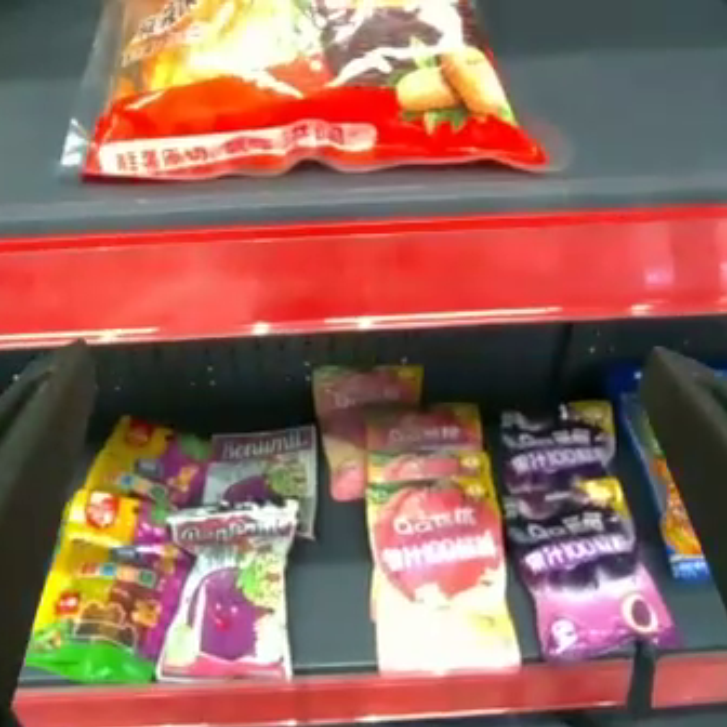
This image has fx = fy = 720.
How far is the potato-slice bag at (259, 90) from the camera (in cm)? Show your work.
Physical size ≈ 15.3 cm
Edge pixels: (109, 90), (505, 90)
Size in pixels = 505 - 109 = 396 px
Distance from the camera = focal length * physical size / size in pixels = 720 * 15.3 / 396 = 27.8 cm
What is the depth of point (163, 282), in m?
0.261
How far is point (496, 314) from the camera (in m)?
0.269
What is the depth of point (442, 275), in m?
0.262
